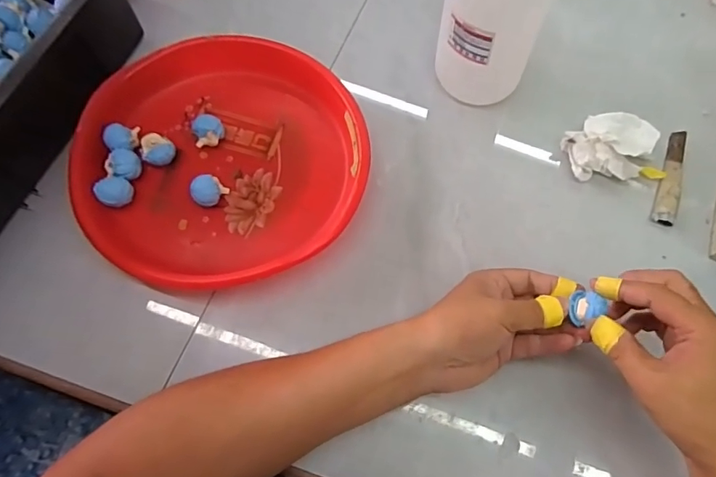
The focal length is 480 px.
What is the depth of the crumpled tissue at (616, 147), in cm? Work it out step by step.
Opposite edges: (561, 142), (658, 141)
Real size across the view ≈ 9.8 cm
Size in pixels = √((658 − 561)² + (142 − 141)²) = 97 px
Depth = focal length × real size ÷ size in pixels = 480 × 9.8 ÷ 97 = 48.5 cm
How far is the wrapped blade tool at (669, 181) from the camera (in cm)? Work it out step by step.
Opposite edges: (681, 131), (661, 225)
Real size across the view ≈ 10.0 cm
Size in pixels = √((681 − 661)² + (225 − 131)²) = 96 px
Depth = focal length × real size ÷ size in pixels = 480 × 10.0 ÷ 96 = 50.0 cm
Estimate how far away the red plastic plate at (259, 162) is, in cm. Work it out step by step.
Opposite edges: (67, 168), (370, 166)
Real size across the view ≈ 28.2 cm
Size in pixels = √((370 − 67)² + (168 − 166)²) = 303 px
Depth = focal length × real size ÷ size in pixels = 480 × 28.2 ÷ 303 = 44.7 cm
